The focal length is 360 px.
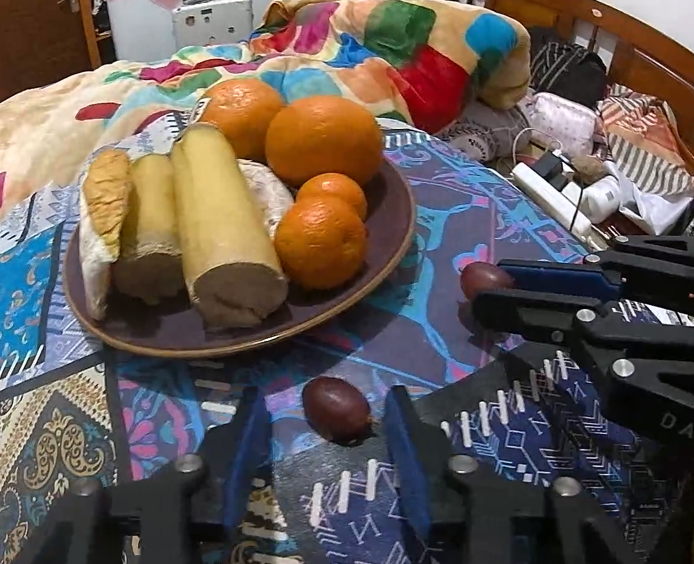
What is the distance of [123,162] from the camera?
0.13 meters

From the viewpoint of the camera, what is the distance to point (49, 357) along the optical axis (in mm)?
130

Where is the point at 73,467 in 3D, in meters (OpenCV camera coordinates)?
(-0.109, 0.072, 0.096)

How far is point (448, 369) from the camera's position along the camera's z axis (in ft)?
0.46

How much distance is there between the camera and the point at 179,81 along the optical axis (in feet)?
1.78

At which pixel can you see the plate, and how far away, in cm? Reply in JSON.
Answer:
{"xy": [384, 255], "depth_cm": 15.2}

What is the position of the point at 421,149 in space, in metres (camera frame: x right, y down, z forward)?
(0.059, -0.105, 0.265)

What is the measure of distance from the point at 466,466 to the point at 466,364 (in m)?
0.07

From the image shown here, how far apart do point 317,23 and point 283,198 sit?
0.76 meters

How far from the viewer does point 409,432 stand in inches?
3.60

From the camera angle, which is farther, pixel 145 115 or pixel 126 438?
pixel 145 115

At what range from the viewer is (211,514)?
5.9cm

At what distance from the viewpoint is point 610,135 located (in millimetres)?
659

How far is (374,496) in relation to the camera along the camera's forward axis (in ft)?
0.33

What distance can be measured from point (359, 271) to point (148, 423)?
0.351ft

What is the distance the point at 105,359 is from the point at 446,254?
177 millimetres

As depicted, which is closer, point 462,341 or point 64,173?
point 462,341

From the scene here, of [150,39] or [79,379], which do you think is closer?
[79,379]
